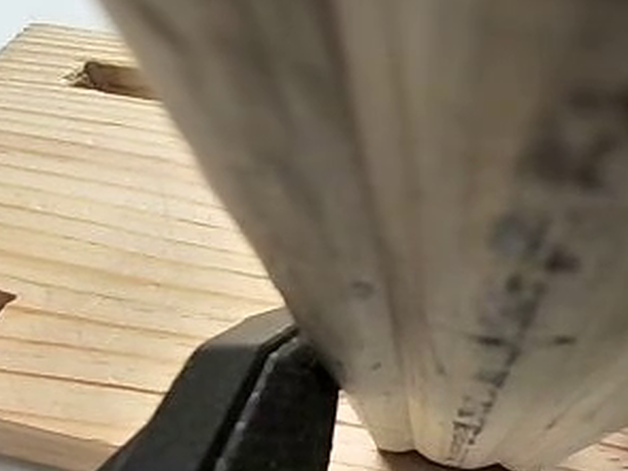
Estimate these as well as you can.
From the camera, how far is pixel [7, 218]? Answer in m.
0.174 m from the camera.

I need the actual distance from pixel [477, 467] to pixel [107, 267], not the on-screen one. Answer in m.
Best guess: 0.094 m.

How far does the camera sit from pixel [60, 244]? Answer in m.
Depth: 0.166 m.

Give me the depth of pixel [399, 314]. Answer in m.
Roughly 0.062 m.

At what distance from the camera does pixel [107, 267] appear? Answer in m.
I'd say 0.160 m.

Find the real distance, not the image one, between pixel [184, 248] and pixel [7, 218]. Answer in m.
roughly 0.044 m

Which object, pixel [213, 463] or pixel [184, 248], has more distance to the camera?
Pixel [184, 248] is the more distant one.

